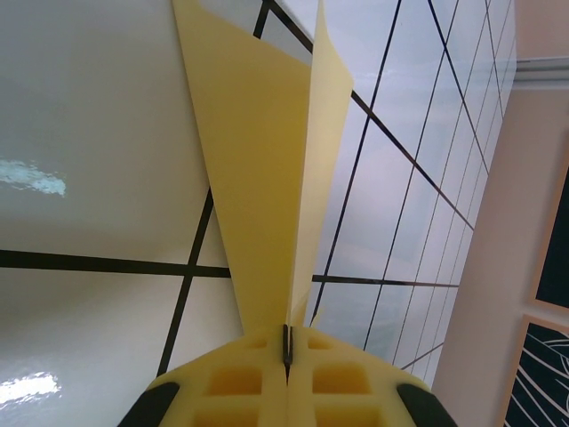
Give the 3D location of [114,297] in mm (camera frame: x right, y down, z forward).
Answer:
(-49, 24, 102)

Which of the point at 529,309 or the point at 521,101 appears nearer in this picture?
the point at 529,309

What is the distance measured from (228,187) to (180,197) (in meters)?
0.019

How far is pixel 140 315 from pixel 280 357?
0.058m

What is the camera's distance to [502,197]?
25.36 inches

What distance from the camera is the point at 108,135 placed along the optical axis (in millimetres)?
92

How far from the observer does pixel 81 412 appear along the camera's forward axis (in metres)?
0.102

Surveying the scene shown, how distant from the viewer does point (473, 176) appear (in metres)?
0.497

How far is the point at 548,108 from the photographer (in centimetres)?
64.1

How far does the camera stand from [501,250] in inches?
24.80

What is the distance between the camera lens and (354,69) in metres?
0.181

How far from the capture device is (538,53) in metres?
0.613

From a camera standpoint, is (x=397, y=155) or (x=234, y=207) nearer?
(x=234, y=207)

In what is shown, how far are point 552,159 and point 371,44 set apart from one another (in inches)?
24.11

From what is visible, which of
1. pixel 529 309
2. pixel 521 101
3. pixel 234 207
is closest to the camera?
pixel 234 207

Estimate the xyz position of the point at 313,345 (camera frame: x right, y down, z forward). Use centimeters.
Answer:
(0.7, 3.0, 8.0)

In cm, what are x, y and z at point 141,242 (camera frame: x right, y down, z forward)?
(-4.3, 0.8, 10.6)

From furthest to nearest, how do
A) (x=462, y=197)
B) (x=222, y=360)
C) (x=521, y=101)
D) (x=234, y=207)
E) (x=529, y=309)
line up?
(x=521, y=101) → (x=529, y=309) → (x=462, y=197) → (x=234, y=207) → (x=222, y=360)

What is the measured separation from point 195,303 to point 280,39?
0.105 meters

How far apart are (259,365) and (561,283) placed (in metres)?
0.705

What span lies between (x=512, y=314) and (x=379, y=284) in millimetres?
477

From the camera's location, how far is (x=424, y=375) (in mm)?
521
